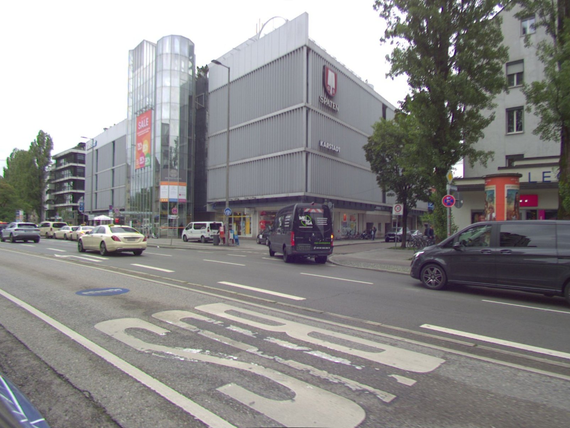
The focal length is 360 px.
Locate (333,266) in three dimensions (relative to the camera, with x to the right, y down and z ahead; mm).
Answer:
(2181, 2299, 15829)

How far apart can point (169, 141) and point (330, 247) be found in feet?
105

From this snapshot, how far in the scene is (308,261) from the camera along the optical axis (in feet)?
53.1

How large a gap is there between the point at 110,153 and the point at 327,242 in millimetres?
69751

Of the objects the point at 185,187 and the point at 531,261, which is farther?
the point at 185,187

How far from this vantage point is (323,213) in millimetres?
15262

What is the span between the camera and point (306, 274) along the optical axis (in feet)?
41.1

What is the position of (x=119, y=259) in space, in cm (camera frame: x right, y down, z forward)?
(-825, 219, 1780)

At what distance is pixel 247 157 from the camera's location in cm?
3837

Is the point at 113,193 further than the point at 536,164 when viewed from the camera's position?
Yes

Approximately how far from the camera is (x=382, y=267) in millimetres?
15396

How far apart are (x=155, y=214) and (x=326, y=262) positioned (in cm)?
3152

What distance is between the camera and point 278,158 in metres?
34.5

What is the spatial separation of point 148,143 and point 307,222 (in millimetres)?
35356

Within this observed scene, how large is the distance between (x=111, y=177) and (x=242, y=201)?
45576mm

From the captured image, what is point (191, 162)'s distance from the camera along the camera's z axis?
45.6 meters

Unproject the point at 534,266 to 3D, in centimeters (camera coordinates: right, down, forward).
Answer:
(559, 114, 790)

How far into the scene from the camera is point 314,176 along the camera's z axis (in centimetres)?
3317

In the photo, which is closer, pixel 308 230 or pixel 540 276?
pixel 540 276

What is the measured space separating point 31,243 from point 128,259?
15.6 metres

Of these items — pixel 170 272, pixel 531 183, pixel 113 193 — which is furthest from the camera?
pixel 113 193

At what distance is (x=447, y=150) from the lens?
16.7m

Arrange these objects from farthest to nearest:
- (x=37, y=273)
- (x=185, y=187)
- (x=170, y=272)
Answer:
(x=185, y=187) > (x=170, y=272) > (x=37, y=273)
